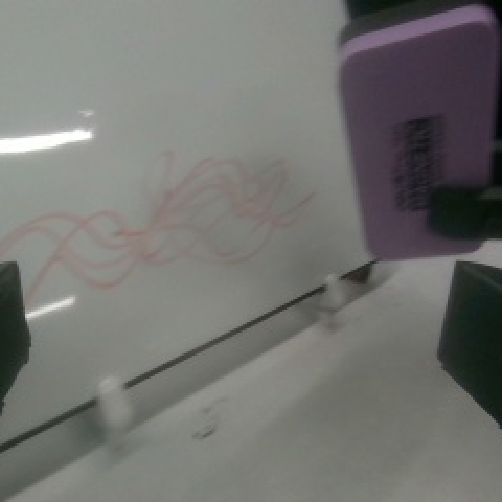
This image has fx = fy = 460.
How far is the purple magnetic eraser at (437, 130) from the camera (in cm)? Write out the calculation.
True span ≈ 5.0 cm
Edge pixels: (348, 130), (492, 130)
Span in pixels = 492 − 348 = 144 px
Depth = focal length × true span ÷ span in pixels = 460 × 5.0 ÷ 144 = 16.0 cm
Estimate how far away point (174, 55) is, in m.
0.246
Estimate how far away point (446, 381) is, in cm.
28.7
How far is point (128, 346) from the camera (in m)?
0.211
